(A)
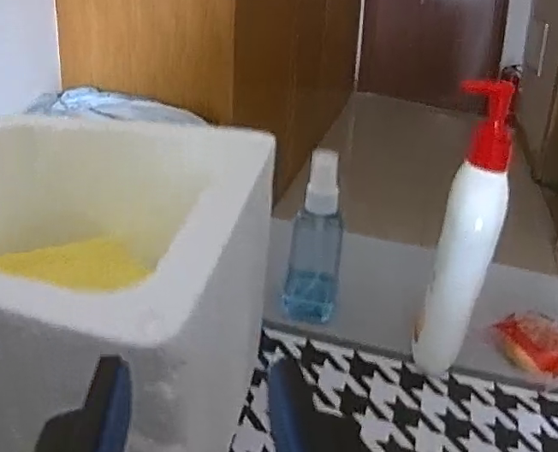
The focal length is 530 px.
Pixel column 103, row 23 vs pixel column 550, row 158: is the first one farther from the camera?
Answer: No
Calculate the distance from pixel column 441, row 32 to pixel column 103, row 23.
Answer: 2.74 meters
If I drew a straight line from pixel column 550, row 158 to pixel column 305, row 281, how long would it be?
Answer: 2.65 meters
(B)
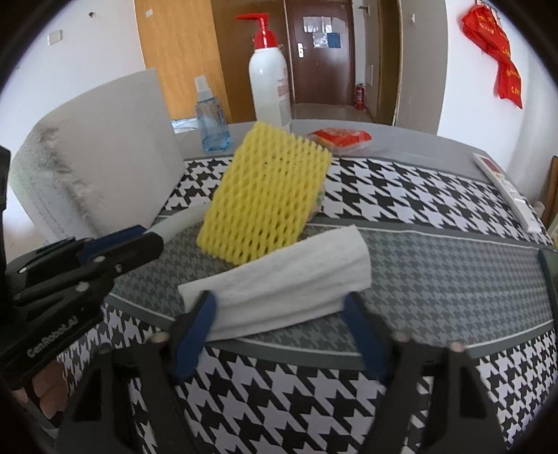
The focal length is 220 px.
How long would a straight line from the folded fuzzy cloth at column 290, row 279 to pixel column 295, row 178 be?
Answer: 0.08 meters
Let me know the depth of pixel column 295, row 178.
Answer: 0.15 meters
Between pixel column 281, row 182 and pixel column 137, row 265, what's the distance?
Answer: 0.11 meters
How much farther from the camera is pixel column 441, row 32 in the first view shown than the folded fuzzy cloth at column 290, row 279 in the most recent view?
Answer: 3.32 meters
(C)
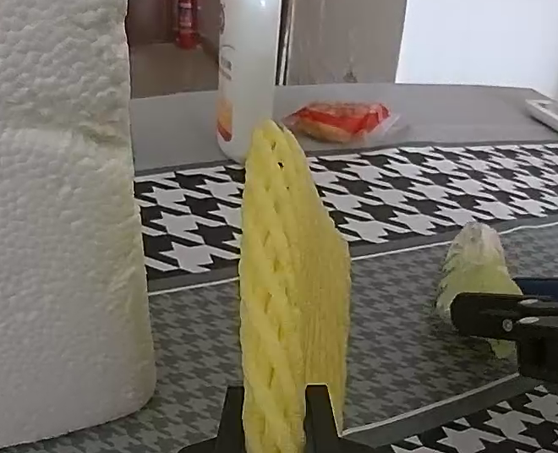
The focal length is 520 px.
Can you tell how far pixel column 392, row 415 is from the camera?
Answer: 0.20 meters
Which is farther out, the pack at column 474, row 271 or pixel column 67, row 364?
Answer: The pack at column 474, row 271
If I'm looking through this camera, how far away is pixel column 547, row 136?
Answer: 0.51 meters
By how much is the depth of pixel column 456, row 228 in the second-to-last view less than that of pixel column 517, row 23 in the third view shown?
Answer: 1.31 meters
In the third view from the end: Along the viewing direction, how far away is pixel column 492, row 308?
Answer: 0.43 meters
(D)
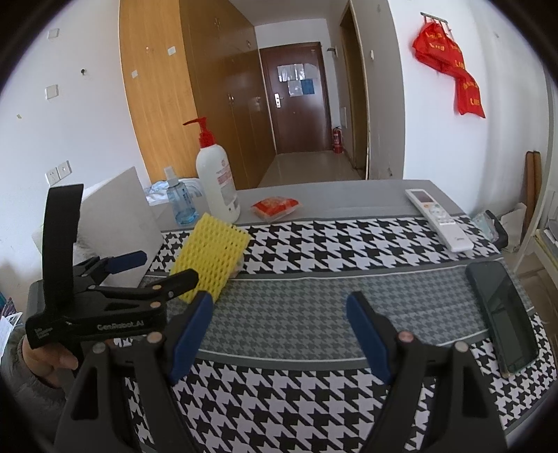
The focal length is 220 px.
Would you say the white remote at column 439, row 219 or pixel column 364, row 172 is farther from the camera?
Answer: Pixel column 364, row 172
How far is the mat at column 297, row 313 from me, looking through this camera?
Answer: 0.21 meters
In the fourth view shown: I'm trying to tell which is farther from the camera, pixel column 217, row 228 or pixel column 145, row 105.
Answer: Pixel column 145, row 105
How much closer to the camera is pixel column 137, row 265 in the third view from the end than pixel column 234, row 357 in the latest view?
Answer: 0.07 meters
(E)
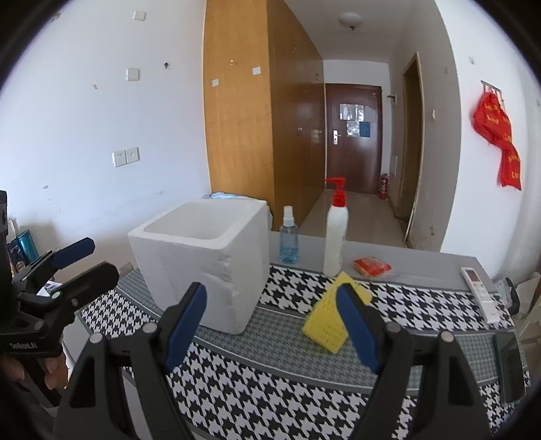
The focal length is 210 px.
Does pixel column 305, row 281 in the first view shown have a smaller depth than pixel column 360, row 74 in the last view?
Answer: Yes
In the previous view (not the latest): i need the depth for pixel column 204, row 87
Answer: 1.20 meters
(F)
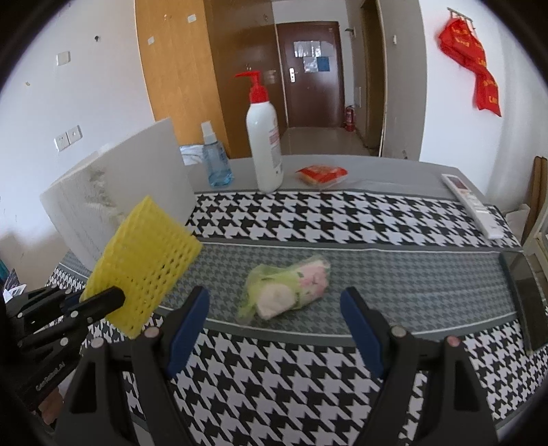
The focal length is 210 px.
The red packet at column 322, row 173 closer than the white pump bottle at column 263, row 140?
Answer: No
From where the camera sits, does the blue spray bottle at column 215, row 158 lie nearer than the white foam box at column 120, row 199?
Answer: No
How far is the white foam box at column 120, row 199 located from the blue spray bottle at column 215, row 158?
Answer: 0.22 meters
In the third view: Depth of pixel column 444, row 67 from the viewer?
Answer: 1.48 meters
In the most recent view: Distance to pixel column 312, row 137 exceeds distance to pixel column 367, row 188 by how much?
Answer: 2.59 meters
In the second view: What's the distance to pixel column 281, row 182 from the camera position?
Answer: 0.15 meters
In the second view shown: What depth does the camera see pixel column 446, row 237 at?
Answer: 0.16 meters
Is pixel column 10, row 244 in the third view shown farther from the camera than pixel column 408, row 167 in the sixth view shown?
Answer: No
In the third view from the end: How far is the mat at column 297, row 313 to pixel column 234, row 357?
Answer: 0.08 meters
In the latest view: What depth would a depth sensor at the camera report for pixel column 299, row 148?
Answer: 2.58 meters
